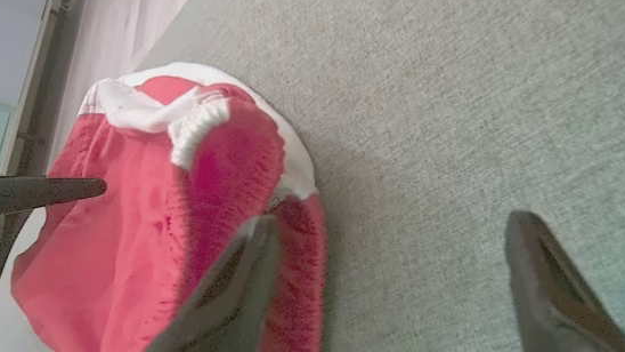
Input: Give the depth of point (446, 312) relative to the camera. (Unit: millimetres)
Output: 148 mm
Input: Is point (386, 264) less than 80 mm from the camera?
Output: No
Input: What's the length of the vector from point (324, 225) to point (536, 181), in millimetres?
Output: 80 mm
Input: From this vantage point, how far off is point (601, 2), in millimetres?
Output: 135 mm
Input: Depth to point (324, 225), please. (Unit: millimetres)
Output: 195 mm
